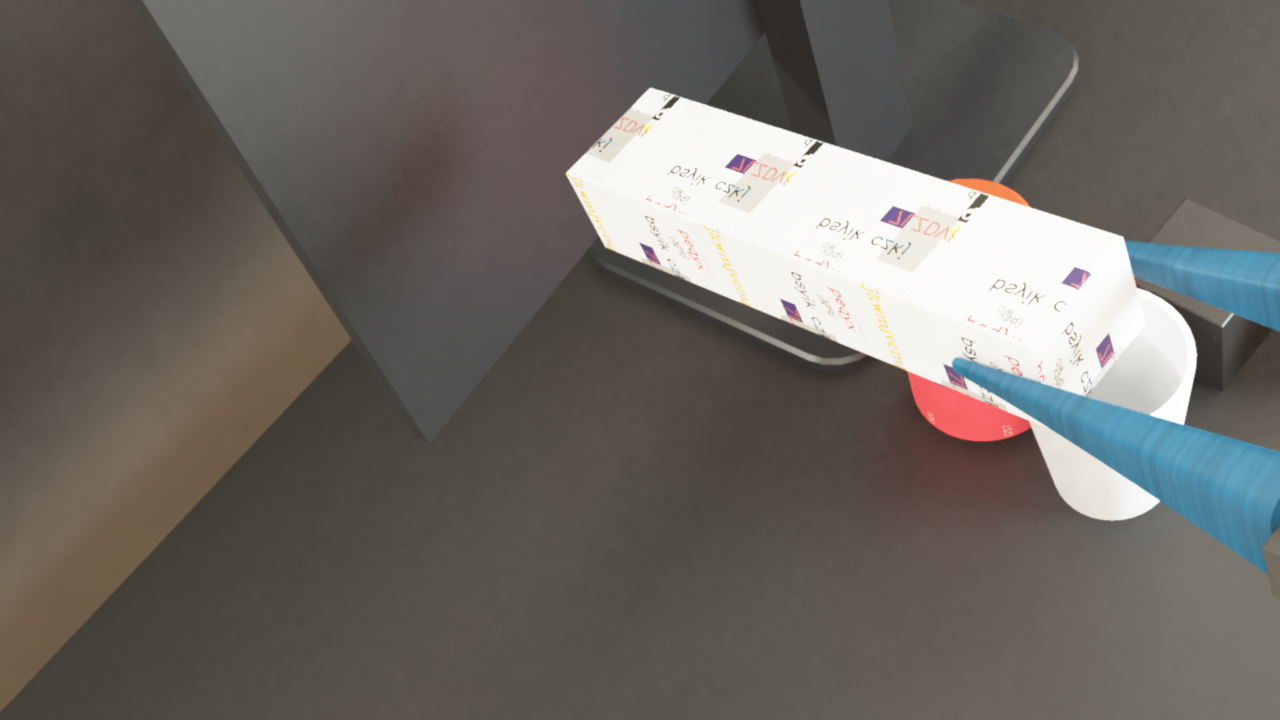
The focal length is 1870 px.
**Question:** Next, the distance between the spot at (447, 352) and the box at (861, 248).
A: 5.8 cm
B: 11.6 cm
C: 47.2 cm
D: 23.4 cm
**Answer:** D: 23.4 cm

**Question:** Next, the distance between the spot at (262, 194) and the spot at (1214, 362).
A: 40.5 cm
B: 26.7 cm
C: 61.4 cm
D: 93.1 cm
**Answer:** A: 40.5 cm

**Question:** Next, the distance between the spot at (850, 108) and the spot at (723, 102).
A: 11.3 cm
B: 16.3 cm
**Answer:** A: 11.3 cm

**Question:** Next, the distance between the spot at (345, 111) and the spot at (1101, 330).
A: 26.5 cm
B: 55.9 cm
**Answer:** A: 26.5 cm

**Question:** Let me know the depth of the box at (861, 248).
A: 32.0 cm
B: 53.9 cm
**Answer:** B: 53.9 cm

